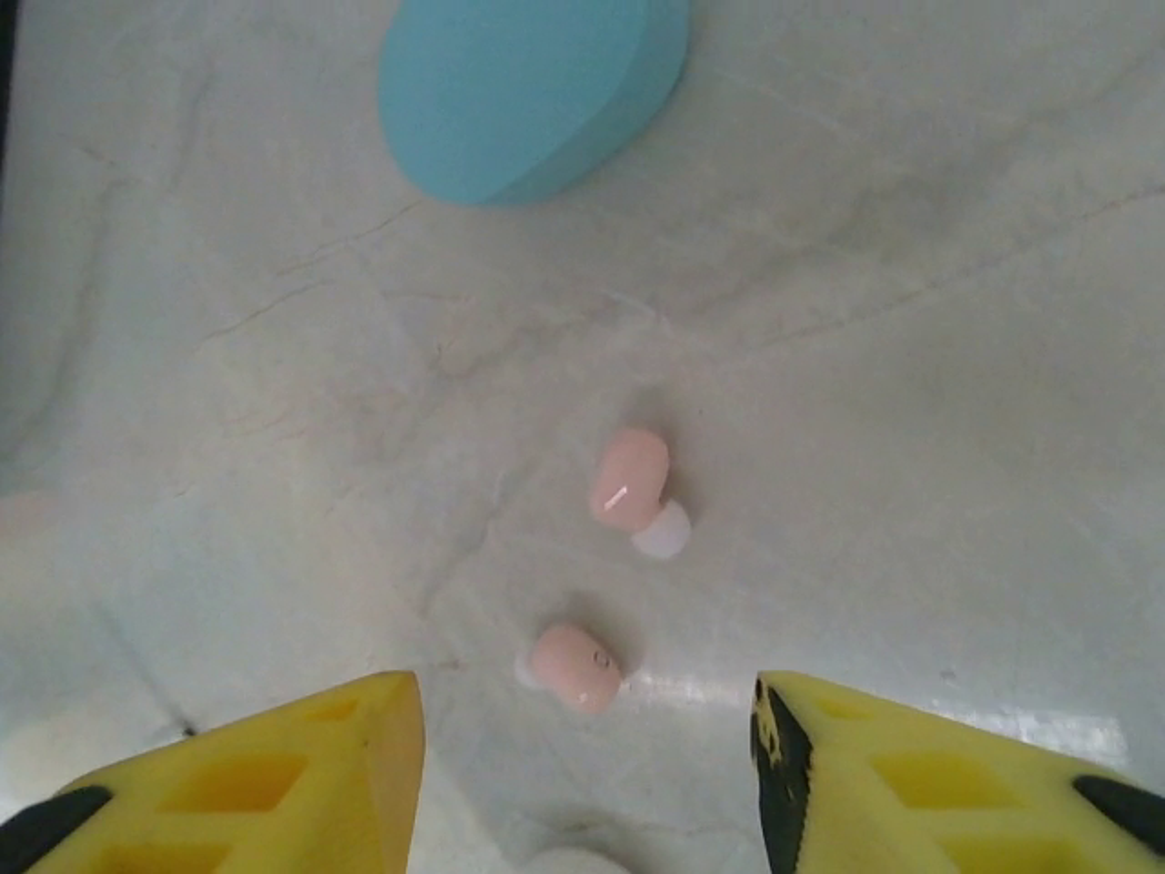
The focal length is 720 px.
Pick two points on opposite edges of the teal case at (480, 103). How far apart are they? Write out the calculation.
Physical size ≈ 5.4 cm
Endpoints: (379, 103), (665, 103)
Size in pixels = 665 - 379 = 286 px
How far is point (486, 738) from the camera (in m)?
0.199
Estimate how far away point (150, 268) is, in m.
0.229
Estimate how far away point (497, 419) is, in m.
0.170
